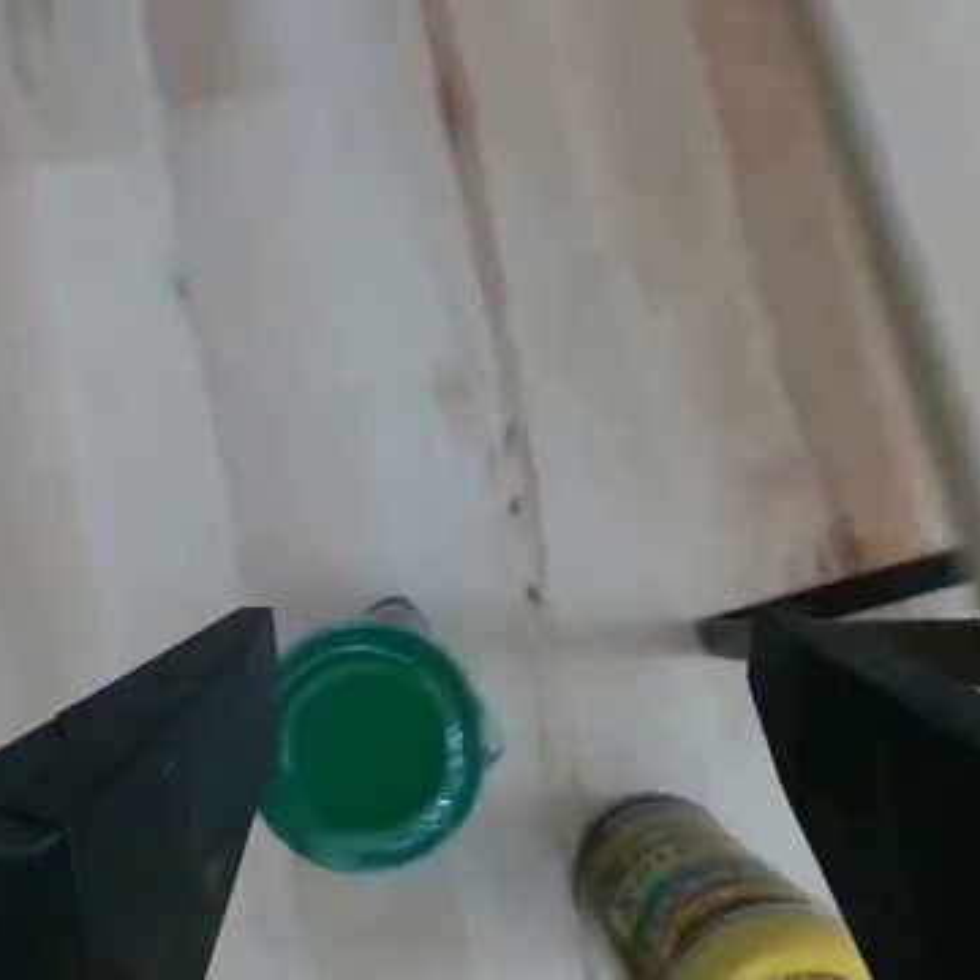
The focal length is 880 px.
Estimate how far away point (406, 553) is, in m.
0.268
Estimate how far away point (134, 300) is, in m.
0.276
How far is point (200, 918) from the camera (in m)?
0.081
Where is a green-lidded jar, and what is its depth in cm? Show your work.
Pixel: (368, 744)
Edges: (297, 647), (432, 848)
Apparent size = sqrt((432 - 297)^2 + (848 - 647)^2) = 242 px
Physical size ≈ 4.3 cm
Distance = focal length * physical size / apparent size = 880 * 4.3 / 242 = 15.6 cm
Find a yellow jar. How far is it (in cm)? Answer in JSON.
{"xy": [703, 888], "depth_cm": 19.2}
